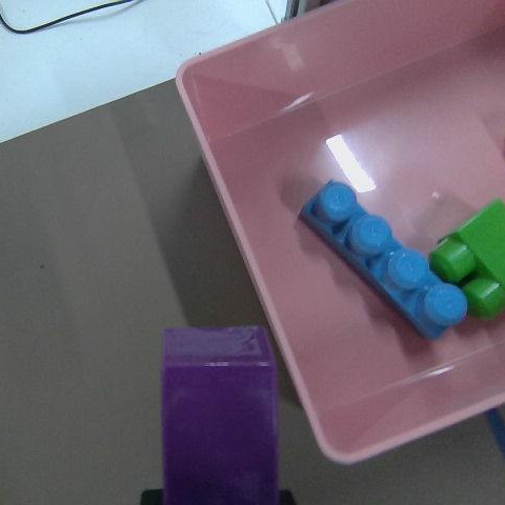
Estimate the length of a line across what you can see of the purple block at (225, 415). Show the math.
Physical size ≈ 2.8 cm
Opposite edges: (163, 416), (277, 415)
Size in the image = √((277 - 163)² + (416 - 415)²) = 114 px
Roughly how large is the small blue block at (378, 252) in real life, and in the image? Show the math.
Physical size ≈ 12.5 cm
Opposite edges: (317, 193), (454, 324)
Size in the image = √((454 - 317)² + (324 - 193)²) = 190 px
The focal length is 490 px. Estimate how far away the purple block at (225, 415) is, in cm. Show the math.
Distance = focal length · physical size / size in the image = 490 · 2.8 / 114 = 12.0 cm
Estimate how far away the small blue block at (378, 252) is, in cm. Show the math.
Distance = focal length · physical size / size in the image = 490 · 12.5 / 190 = 32.2 cm
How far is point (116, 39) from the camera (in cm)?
56.0
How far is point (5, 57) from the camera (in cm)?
57.0
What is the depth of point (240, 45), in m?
0.30
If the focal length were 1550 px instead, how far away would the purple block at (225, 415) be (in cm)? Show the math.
Distance = focal length · physical size / size in the image = 1550 · 2.8 / 114 = 38.1 cm
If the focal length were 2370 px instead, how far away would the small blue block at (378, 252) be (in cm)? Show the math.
Distance = focal length · physical size / size in the image = 2370 · 12.5 / 190 = 155.9 cm
